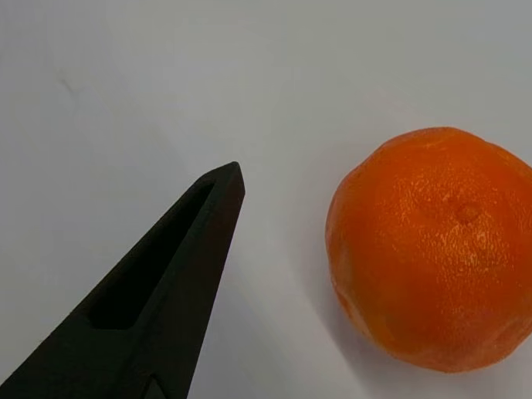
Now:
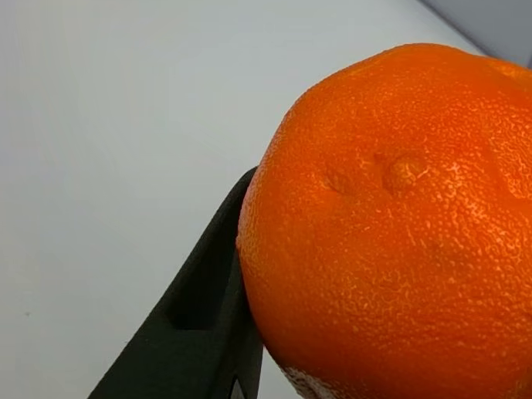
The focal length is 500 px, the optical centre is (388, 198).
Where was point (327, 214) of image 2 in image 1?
moved
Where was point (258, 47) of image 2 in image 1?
out of view
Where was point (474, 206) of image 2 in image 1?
moved
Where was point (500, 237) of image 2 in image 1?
moved
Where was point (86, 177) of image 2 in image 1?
[213, 51]
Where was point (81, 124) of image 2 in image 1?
out of view
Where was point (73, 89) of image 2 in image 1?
out of view
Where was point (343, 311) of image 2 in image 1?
moved
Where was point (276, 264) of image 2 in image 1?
on the gripper
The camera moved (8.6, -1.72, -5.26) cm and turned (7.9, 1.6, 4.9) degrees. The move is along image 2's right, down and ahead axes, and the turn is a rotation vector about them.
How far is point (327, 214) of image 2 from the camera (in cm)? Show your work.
In image 1: it moved, so can't triangulate
Depth by eye ~ 7.2 cm
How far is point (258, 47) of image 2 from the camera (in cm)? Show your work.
In image 1: out of view, so can't triangulate
Depth by eye ~ 38.6 cm
